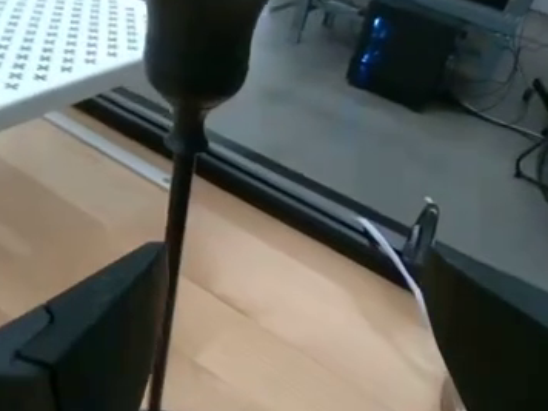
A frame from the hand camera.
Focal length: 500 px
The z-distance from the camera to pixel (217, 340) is 30.7 cm.
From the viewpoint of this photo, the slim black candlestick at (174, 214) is 13.8 cm away.
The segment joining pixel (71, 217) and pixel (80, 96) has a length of 13.5 cm.
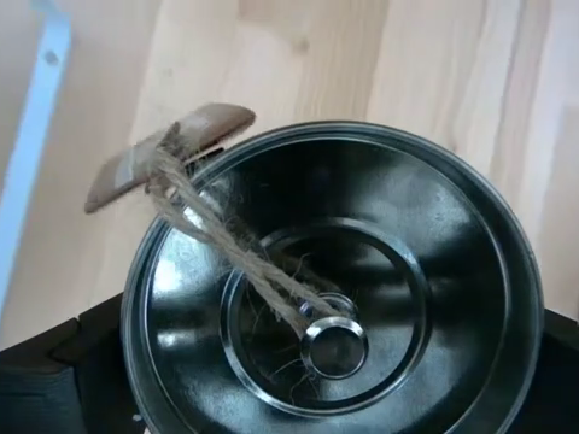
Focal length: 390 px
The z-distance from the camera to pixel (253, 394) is 8.5 cm.
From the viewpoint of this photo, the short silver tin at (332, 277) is 8.7 cm away.
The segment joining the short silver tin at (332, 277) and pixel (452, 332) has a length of 2.8 cm.
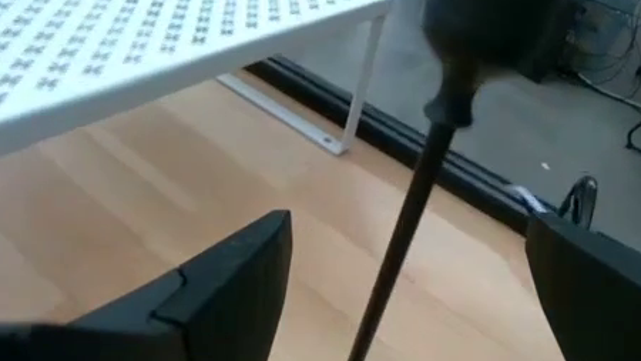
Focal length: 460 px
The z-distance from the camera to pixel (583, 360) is 8.1 cm.
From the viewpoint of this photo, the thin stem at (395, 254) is 12.7 cm away.
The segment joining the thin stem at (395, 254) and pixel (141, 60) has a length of 13.0 cm.
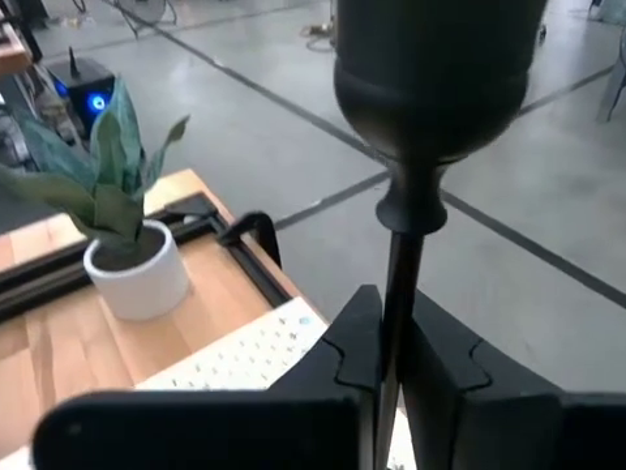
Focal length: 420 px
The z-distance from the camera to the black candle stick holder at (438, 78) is 6.2 cm.
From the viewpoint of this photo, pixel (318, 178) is 227.6 cm away.
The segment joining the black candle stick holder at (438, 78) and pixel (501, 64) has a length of 1.0 cm.
